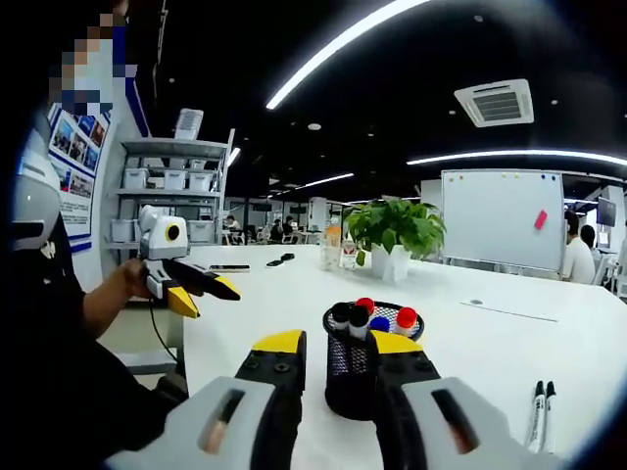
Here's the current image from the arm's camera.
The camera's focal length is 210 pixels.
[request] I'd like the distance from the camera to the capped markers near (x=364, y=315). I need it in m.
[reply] 0.13 meters.
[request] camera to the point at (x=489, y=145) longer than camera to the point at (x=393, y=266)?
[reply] Yes.
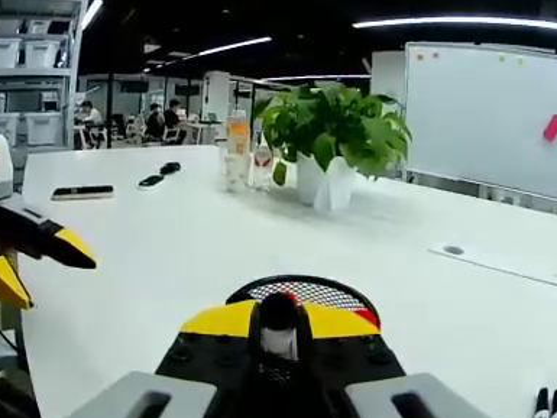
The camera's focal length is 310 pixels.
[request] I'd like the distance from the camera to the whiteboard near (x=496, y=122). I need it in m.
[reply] 1.00 meters.
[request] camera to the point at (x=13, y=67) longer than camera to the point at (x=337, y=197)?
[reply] Yes.
